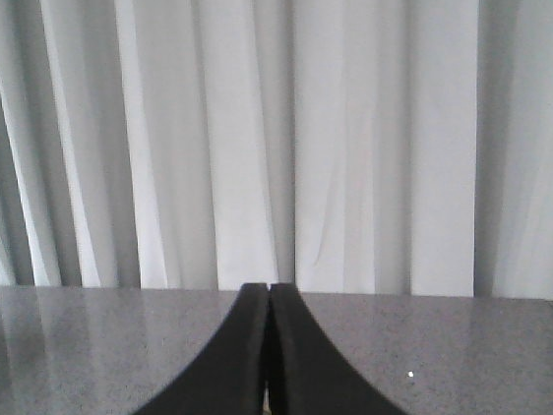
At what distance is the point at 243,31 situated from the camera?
0.682 meters

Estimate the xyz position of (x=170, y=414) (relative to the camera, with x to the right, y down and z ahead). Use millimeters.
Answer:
(-14, 27, 63)

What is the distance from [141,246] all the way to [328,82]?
1.331 ft

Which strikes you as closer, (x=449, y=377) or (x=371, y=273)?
(x=449, y=377)

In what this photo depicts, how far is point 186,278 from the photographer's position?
838 millimetres

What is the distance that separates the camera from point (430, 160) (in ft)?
2.325

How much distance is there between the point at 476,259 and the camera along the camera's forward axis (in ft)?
2.549

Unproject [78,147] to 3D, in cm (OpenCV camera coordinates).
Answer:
(-30.8, -9.4, 74.9)

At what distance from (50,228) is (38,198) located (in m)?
0.057

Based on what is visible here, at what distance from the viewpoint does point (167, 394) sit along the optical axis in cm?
6.9

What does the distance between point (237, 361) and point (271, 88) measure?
0.670 meters

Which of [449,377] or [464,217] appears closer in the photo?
[449,377]

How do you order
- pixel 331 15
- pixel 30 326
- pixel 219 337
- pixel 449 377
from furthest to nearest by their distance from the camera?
pixel 30 326 > pixel 331 15 > pixel 449 377 > pixel 219 337

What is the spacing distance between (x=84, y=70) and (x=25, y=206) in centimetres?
24.5

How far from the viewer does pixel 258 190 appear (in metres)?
0.759

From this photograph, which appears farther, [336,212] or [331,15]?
[336,212]

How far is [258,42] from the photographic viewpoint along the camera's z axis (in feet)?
2.270

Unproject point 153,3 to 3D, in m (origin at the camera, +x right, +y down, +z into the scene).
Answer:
(-0.175, -0.290, 0.686)

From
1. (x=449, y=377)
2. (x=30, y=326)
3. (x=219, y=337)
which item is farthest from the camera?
(x=30, y=326)

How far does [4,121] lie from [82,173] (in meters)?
0.151

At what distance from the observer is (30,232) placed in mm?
805

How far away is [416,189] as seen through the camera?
0.727 metres

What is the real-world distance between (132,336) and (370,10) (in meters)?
0.554
